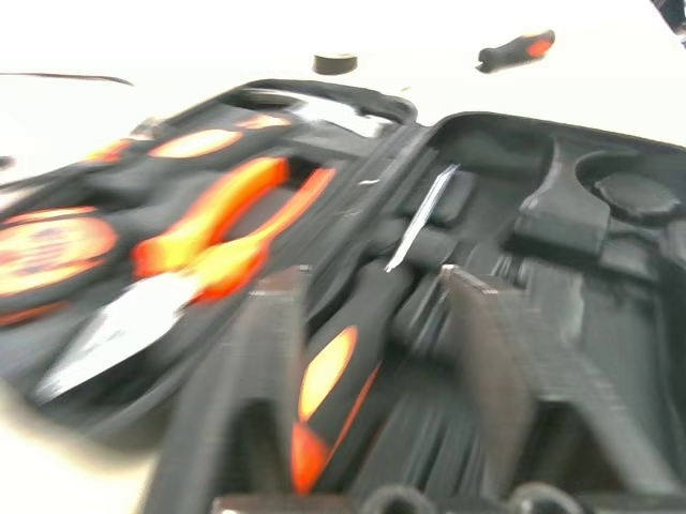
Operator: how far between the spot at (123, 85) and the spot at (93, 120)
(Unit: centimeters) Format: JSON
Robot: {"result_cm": 7.9}
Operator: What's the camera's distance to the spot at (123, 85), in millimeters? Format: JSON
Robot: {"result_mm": 397}
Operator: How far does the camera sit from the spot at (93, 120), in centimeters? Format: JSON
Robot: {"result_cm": 33.8}
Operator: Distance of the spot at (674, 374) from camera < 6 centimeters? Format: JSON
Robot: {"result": false}
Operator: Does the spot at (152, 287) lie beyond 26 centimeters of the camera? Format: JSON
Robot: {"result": false}
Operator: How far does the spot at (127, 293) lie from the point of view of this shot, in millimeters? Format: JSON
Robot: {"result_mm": 151}
